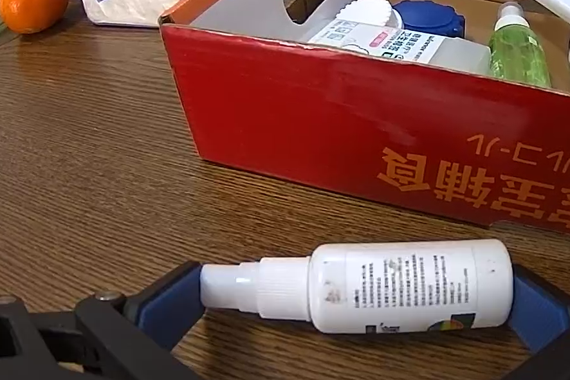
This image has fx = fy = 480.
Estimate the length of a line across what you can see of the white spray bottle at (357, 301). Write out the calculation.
Actual size ~ 2.7 cm
Edge pixels: (356, 244), (358, 334)
Size in the image = sqrt((358 - 356)**2 + (334 - 244)**2) = 90 px
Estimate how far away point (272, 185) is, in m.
0.204
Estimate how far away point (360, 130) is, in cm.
16.7
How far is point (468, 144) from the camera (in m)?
0.156
